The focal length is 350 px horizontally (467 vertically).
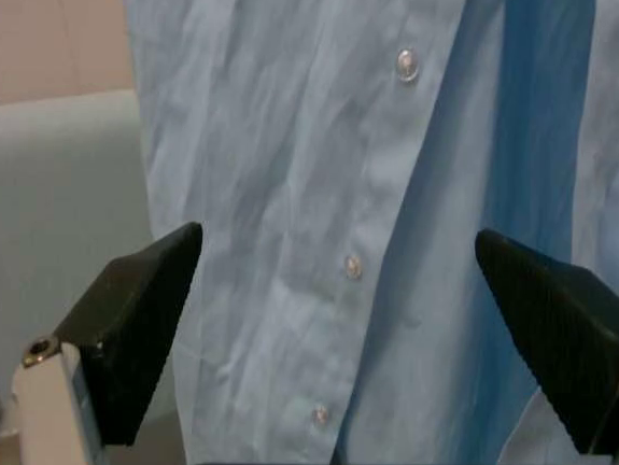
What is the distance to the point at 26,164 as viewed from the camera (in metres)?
0.444

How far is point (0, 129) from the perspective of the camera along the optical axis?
43.2 centimetres

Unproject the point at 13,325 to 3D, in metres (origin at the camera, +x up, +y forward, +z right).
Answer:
(-0.094, 0.464, -0.399)

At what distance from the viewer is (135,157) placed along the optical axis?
491mm

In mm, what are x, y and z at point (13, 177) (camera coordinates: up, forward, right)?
(53, 440, -377)

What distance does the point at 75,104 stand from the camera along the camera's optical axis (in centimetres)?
46.5

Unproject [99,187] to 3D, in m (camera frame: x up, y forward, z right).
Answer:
(0.046, 0.479, -0.290)

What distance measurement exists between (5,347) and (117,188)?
0.216 m

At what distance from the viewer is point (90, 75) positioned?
523mm

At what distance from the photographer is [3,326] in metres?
0.459

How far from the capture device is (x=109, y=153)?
18.86 inches

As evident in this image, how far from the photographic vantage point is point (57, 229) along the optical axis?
467 mm

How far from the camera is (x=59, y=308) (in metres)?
0.482
